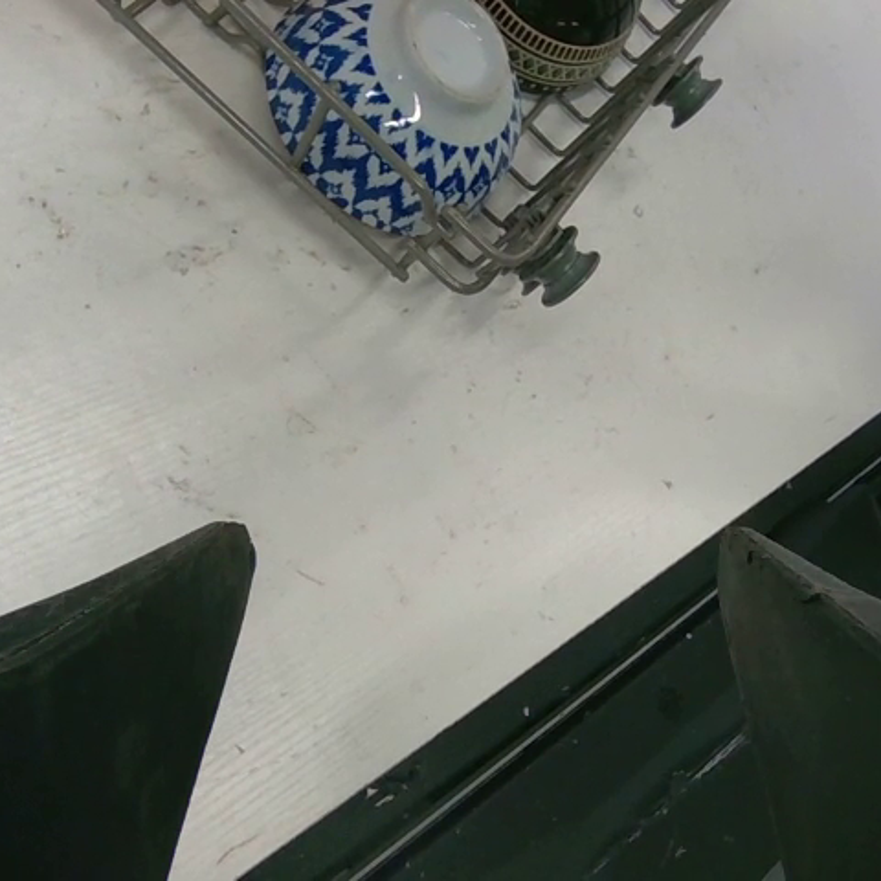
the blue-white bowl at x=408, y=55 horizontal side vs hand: Left.
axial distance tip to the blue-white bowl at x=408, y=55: 22.8 centimeters.
